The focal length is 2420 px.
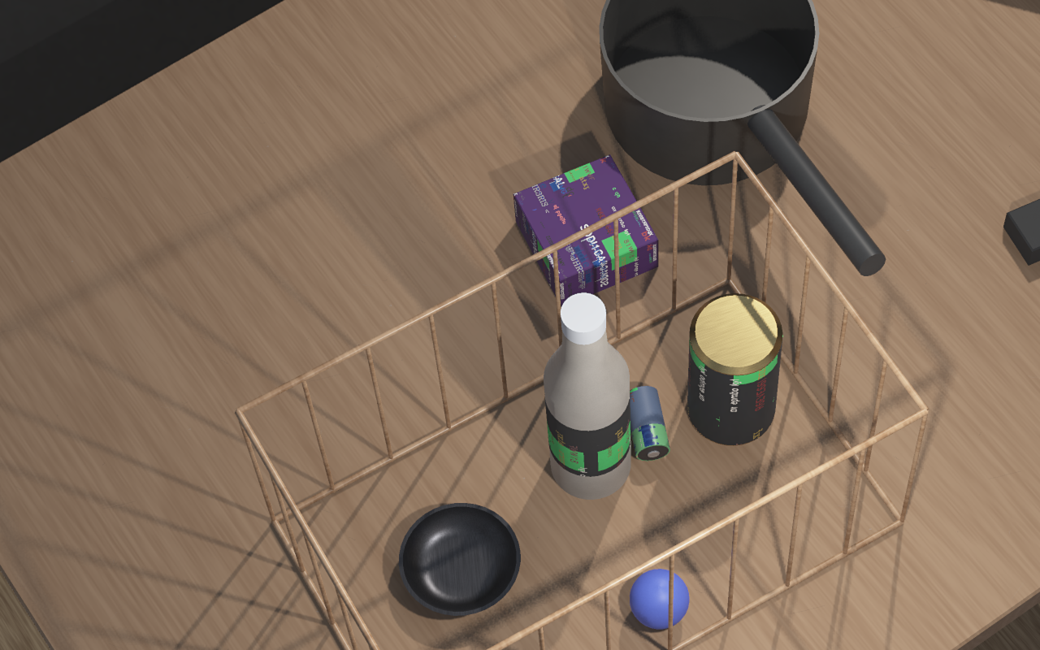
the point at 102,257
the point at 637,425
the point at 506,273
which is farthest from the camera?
the point at 102,257

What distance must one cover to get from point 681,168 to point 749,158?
5.4 centimetres

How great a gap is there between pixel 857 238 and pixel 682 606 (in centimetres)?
29.3

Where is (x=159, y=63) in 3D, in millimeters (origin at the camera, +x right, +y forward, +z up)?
(-334, 2249, 242)

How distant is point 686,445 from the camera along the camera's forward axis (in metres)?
1.81

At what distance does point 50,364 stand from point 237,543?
0.22m

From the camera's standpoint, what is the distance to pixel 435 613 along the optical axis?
175.5cm

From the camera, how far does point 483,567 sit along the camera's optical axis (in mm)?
1766

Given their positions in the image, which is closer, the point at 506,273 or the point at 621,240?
the point at 506,273

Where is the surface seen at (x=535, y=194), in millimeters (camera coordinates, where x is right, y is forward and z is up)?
(12, 1873, 101)

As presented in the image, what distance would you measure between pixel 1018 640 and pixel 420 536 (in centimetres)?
106.9

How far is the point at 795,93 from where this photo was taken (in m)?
1.85

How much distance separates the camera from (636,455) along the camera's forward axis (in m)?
1.79

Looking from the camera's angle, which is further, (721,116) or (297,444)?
(721,116)

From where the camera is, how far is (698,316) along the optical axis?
172.4 centimetres

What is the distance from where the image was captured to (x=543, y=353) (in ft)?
6.08

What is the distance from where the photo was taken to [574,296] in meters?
1.61
